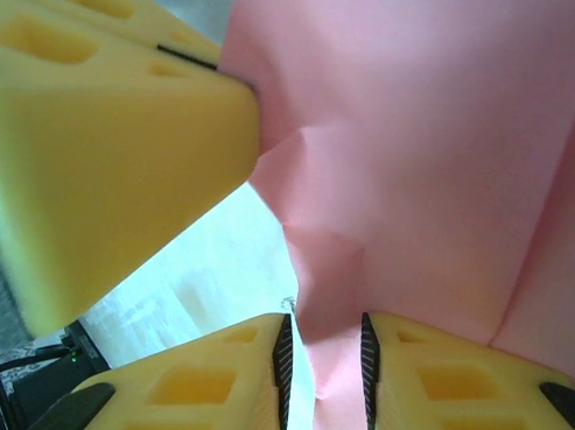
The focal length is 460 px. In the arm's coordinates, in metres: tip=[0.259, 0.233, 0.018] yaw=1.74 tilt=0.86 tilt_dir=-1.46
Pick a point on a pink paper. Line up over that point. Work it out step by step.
Pink paper: at (422, 23)
Where the gripper would land: (347, 323)
Gap right in the picture ≈ 0.012 m
Gap up in the picture ≈ 0.062 m
Picture right, in the arm's axes = (cos(yaw), sin(yaw)) = (cos(1.74), sin(1.74)) = (-0.168, 0.986)
Picture up, in the arm's axes = (-sin(yaw), cos(yaw)) = (-0.986, -0.168)
Move = gap right * picture right + gap up * picture up = 0.012 * (-0.168, 0.986) + 0.062 * (-0.986, -0.168) = (-0.063, 0.001) m
Goal = tip + move = (0.259, 0.233) + (-0.063, 0.001) = (0.196, 0.234) m
Distance to move = sqrt((-0.063)^2 + 0.001^2) = 0.063 m
Lined up already (within 0.02 m)? 0.063 >= 0.02, so no
